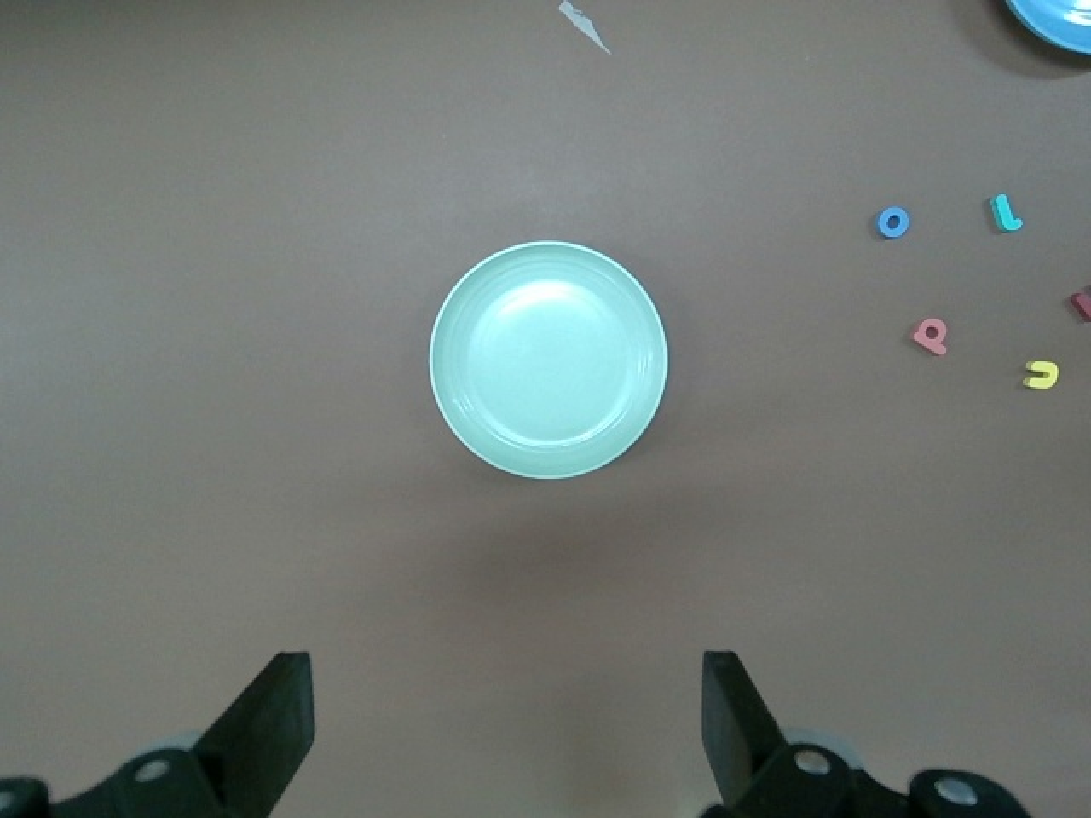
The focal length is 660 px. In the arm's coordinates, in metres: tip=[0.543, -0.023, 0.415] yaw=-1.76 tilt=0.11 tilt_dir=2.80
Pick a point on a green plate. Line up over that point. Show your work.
Green plate: pixel (548, 360)
Spot straight below the gripper: (547, 392)
Error right in the image: about 0.001 m
Error up in the image: about 0.028 m
Image right, in the arm's axes = (cos(yaw), sin(yaw)) = (cos(-1.76), sin(-1.76)) = (-0.188, -0.982)
Image up, in the arm's axes = (-sin(yaw), cos(yaw)) = (0.982, -0.188)
Move = error right * image right + error up * image up = 0.001 * (-0.188, -0.982) + 0.028 * (0.982, -0.188) = (0.027, -0.006) m
New position = tip + move = (0.543, -0.023) + (0.027, -0.006) = (0.570, -0.029) m
Distance to move = sqrt(0.027^2 + (-0.006)^2) = 0.028 m
Lined up already (within 0.02 m)? 0.028 >= 0.02, so no
